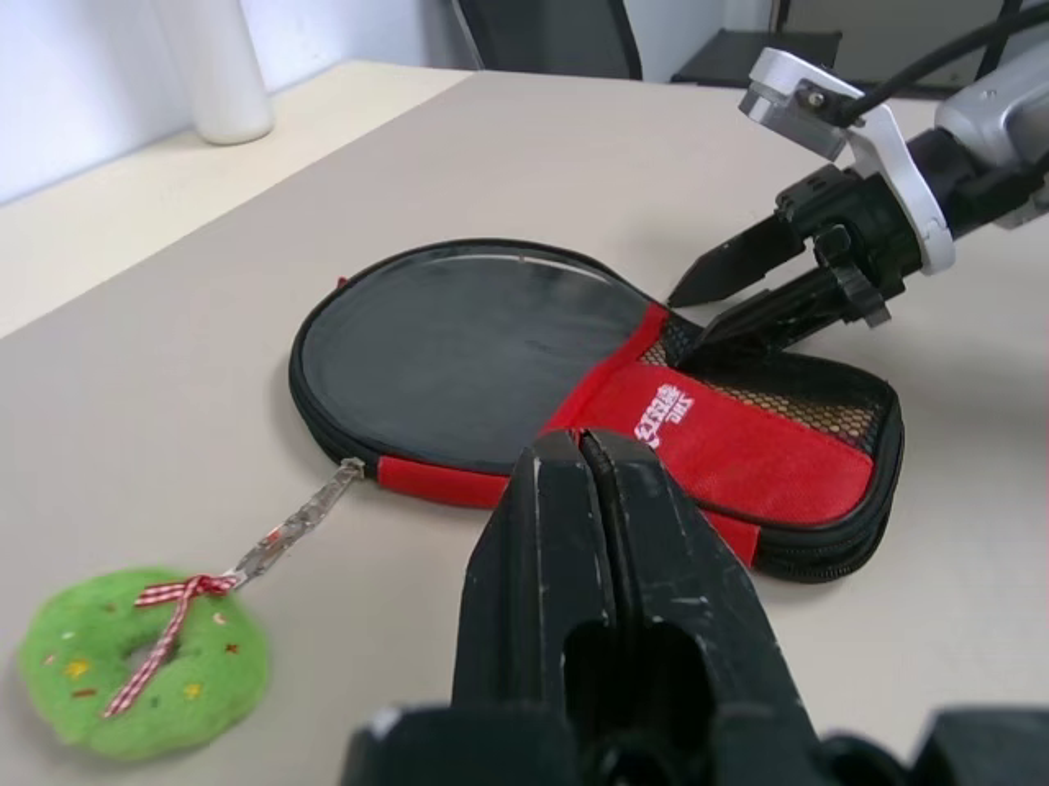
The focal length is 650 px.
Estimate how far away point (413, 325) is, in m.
0.33
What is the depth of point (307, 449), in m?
0.27
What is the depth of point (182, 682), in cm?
18.5
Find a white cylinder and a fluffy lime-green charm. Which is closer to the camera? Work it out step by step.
White cylinder: at (205, 31), depth ≈ 57.7 cm
Fluffy lime-green charm: at (86, 637), depth ≈ 19.7 cm
Compare the depths: 19.7 < 57.7
Closer to the camera: fluffy lime-green charm
